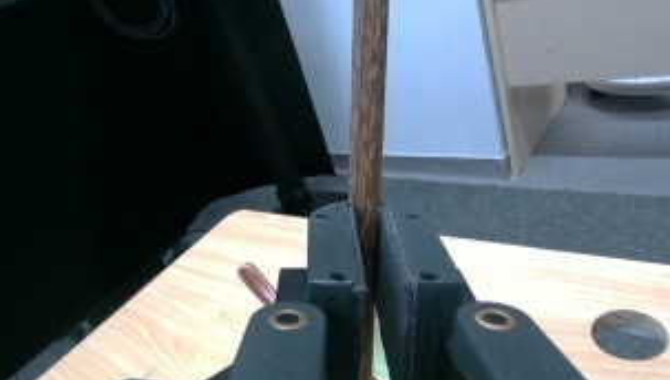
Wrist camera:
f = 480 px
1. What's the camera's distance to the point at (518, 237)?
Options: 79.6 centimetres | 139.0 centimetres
139.0 centimetres
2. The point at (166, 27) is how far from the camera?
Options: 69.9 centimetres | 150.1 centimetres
150.1 centimetres
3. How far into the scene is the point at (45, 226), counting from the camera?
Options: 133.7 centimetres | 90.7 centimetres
133.7 centimetres
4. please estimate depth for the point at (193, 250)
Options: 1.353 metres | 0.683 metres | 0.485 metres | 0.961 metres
0.683 metres
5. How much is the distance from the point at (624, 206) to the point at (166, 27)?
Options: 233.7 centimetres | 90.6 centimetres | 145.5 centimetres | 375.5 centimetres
145.5 centimetres
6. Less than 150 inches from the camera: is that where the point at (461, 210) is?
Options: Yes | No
Yes
